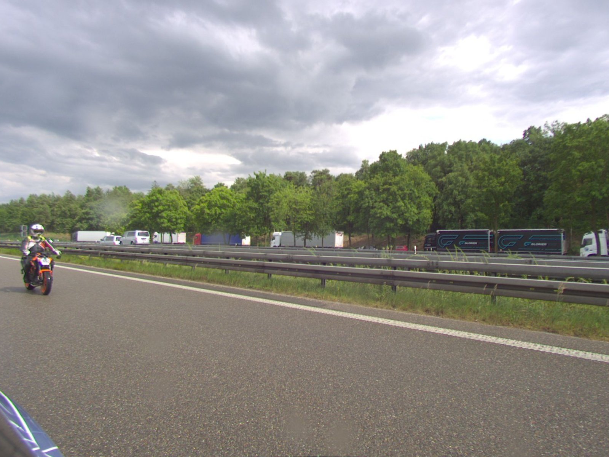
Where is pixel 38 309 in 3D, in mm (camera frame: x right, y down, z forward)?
(-5302, 1558, 7810)

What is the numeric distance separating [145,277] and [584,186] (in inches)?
1281

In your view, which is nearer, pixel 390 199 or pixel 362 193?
pixel 390 199

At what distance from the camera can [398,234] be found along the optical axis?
3950 cm

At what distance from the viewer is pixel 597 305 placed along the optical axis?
5.83 meters

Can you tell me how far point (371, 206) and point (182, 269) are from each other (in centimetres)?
2923

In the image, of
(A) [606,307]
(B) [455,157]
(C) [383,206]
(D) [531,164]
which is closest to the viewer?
(A) [606,307]

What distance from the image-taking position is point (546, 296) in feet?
18.9

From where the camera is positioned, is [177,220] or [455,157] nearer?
[455,157]

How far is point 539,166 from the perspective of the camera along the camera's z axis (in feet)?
175

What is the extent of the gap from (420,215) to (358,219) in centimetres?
718

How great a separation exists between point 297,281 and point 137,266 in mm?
8268

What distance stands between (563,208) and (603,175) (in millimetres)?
5685

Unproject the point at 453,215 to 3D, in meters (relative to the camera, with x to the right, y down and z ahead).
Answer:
(23.88, -1.99, 59.98)

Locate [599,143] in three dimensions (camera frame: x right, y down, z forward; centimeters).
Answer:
(2372, -664, 2958)

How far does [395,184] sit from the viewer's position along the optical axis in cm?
4024

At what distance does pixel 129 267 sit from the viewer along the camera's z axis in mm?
15204

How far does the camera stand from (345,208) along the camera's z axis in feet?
150

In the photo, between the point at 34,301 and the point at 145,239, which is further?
the point at 145,239

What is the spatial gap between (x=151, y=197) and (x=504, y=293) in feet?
242

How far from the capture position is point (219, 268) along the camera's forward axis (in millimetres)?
11679

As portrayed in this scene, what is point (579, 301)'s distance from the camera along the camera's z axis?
5.45 m

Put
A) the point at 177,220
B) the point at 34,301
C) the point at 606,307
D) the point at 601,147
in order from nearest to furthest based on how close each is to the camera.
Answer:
the point at 606,307, the point at 34,301, the point at 601,147, the point at 177,220
